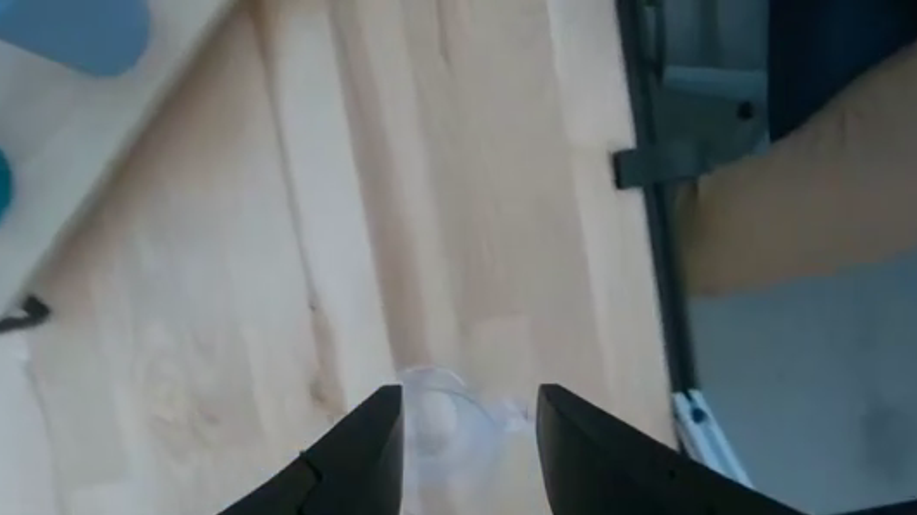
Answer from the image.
### what correction lines the end effector up with the blue cup at (89, 33)? horizontal and vertical
I need it in centimetres.
left by 16.2 / up by 9.0

### Along the gripper's pointing direction, how far is the fingertip plane from the blue cup at (89, 33)? I need it in centimetres. Leave out the unit.
18.4

